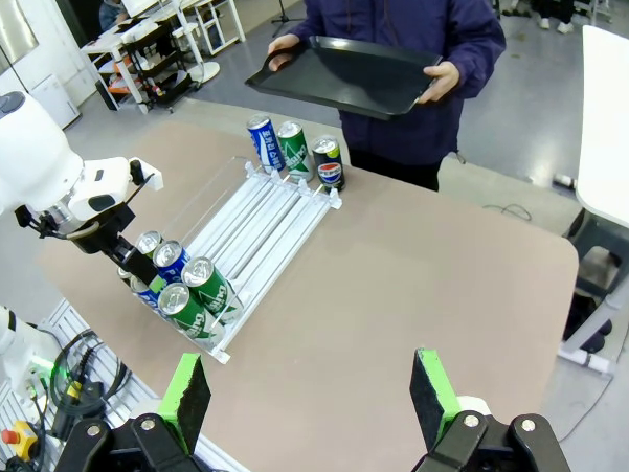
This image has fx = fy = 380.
<question>The spot at pixel <556, 179> or the person seen at <401, 20>, farther from camera? Answer in a sentence.</question>
<answer>I think the spot at pixel <556, 179>.</answer>
<question>The spot at pixel <320, 8> or the worktop seen at <401, 283>, farther from camera? Answer in a sentence.</question>
<answer>I think the spot at pixel <320, 8>.</answer>
<question>The spot at pixel <248, 105> or the spot at pixel <8, 316>, farther from camera? Answer in a sentence.</question>
<answer>I think the spot at pixel <248, 105>.</answer>
<question>The spot at pixel <475, 201> or the spot at pixel <434, 239>, farther from camera? Answer in a sentence.</question>
<answer>I think the spot at pixel <475, 201>.</answer>
<question>Where along the depth axis is the black tray seen at <342, 79>, counting from the camera? Answer in a sentence.</question>
<answer>The black tray seen at <342, 79> sits about 0.662 meters away.</answer>
<question>How far is the spot at pixel <459, 216> from me, looking through this camera? Tell me briefly.</question>
<answer>Approximately 0.676 meters.</answer>
<question>dist the black tray seen at <342, 79> to the worktop seen at <401, 283>? Tell me briefly.</question>
<answer>0.382 meters or so.</answer>
